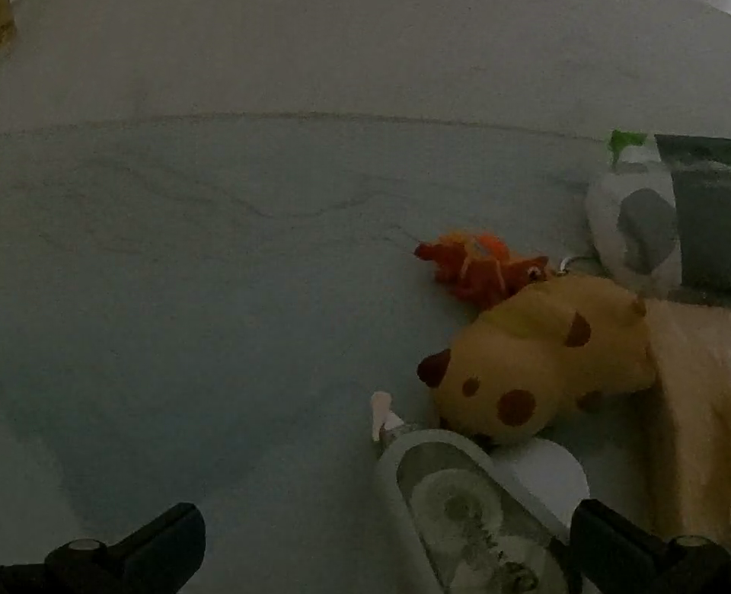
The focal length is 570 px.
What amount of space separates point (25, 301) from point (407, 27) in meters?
0.32

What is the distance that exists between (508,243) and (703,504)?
0.15 m

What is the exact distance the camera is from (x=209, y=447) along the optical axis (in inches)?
8.13

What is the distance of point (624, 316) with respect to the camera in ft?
0.64

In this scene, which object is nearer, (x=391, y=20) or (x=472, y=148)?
(x=472, y=148)

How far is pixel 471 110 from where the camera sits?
33.3 centimetres

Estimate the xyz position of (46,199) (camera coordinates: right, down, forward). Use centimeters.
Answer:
(-18.0, -6.0, 28.3)

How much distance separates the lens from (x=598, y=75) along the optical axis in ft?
1.23

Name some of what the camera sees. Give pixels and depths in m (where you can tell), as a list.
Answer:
- yellow spotted plush dog [537, 360]: 0.187 m
- orange toy [483, 265]: 0.238 m
- grey oval tape dispenser [476, 539]

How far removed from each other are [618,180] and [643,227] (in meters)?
0.03

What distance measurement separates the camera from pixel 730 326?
8.45 inches

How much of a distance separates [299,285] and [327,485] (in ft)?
0.30

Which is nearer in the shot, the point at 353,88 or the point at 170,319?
the point at 170,319

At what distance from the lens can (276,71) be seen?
0.35 meters

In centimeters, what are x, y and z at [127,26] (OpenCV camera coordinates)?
(-19.2, -22.4, 39.6)

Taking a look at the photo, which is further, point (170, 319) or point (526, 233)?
point (526, 233)

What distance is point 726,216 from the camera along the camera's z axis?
0.749 feet

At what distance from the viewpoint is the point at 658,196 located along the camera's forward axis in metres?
0.24
